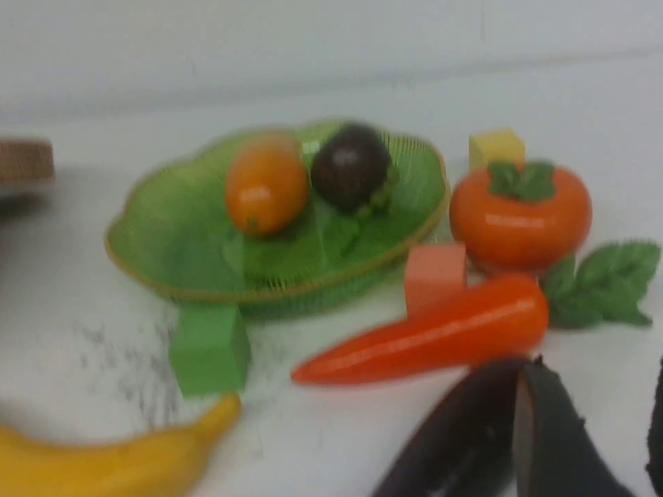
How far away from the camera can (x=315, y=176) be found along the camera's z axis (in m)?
0.47

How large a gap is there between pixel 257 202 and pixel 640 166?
308mm

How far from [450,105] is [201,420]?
457 mm

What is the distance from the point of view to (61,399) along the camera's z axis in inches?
15.08

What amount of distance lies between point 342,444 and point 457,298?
99mm

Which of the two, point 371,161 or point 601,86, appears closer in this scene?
point 371,161

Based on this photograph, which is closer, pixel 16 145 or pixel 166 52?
pixel 16 145

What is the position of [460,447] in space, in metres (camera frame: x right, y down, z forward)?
(0.054, 0.083, 0.257)

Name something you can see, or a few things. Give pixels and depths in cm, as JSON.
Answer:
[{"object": "eggplant", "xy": [453, 435], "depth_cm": 26.1}]

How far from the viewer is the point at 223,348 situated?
34.5cm

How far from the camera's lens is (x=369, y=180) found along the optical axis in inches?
18.28

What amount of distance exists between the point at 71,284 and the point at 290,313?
0.19 metres

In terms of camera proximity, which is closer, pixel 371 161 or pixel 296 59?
pixel 371 161

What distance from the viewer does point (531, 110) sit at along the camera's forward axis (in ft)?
2.04

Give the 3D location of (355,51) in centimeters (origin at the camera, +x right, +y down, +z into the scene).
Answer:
(2.7, -22.0, 70.4)

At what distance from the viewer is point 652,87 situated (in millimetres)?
625

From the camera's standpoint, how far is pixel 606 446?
291 mm

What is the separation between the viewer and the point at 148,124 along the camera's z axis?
29.15 inches
